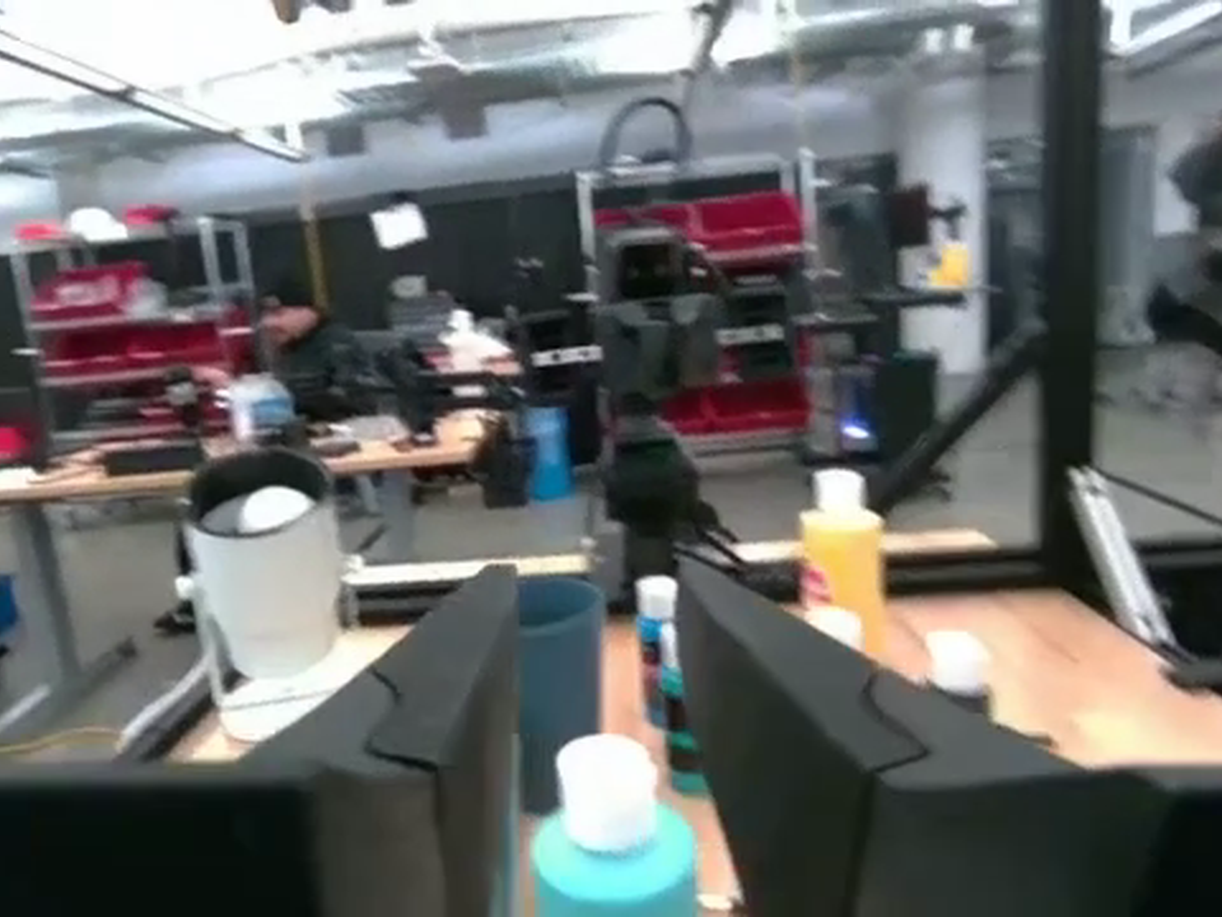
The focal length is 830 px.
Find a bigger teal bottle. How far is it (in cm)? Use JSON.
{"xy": [612, 844], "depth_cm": 23.4}
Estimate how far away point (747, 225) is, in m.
4.303
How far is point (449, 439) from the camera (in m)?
2.188
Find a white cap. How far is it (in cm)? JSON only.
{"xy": [607, 767], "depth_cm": 23.9}
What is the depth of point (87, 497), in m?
2.156
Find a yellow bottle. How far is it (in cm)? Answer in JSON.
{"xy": [838, 523], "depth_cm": 52.6}
